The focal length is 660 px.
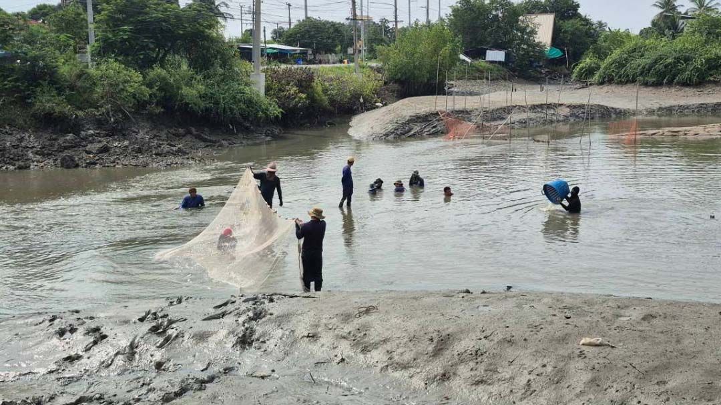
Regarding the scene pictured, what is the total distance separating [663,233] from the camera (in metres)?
12.3

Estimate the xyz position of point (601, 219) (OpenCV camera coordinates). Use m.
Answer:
(5.07, 0.36, 13.77)

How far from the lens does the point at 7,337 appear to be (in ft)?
24.3

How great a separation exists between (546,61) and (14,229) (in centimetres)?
5783

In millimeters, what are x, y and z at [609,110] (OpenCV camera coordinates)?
(14954, -5540, 39438)

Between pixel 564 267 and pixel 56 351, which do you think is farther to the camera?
pixel 564 267

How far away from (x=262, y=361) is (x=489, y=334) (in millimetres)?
2215

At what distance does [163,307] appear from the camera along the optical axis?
8125 mm

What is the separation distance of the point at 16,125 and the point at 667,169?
73.4 ft

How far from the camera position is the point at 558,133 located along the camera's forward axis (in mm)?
32156

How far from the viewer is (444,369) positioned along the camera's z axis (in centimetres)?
581

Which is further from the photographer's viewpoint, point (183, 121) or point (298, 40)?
point (298, 40)

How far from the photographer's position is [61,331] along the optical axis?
289 inches

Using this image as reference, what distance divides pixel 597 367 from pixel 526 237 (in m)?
7.09

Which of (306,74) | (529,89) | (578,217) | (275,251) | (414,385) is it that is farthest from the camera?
(529,89)

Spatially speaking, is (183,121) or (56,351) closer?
(56,351)

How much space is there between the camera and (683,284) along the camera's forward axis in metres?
9.35

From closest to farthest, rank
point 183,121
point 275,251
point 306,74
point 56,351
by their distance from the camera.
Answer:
point 56,351
point 275,251
point 183,121
point 306,74

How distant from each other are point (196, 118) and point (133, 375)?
2518cm

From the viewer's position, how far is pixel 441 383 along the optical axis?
565 cm

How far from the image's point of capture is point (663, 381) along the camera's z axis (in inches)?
204

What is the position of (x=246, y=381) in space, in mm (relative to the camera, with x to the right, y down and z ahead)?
(-1041, 1633, 5965)

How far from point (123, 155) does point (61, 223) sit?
9.67 metres
